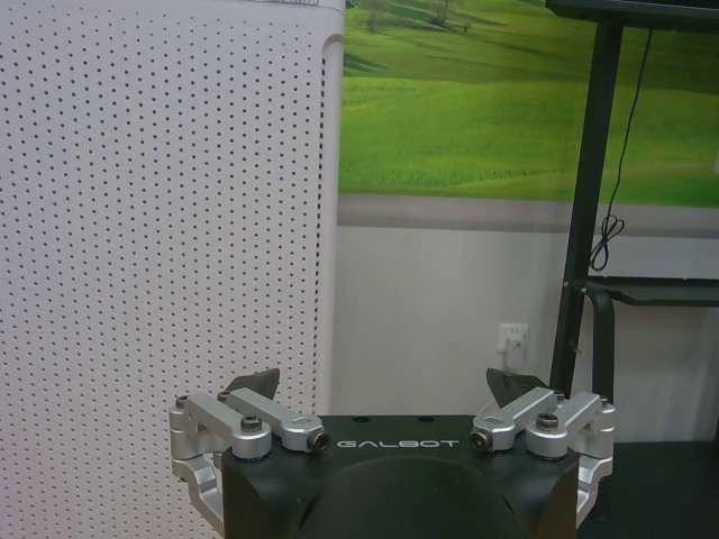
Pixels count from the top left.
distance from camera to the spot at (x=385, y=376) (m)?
Its depth is about 1.228m.

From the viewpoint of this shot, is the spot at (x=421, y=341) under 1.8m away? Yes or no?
Yes.

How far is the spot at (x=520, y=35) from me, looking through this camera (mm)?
It's 1083mm away.

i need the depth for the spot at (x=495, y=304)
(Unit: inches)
About 47.6in from the camera.

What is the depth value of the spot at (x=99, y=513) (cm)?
Looks like 67.9cm.

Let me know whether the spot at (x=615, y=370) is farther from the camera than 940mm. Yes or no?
Yes.

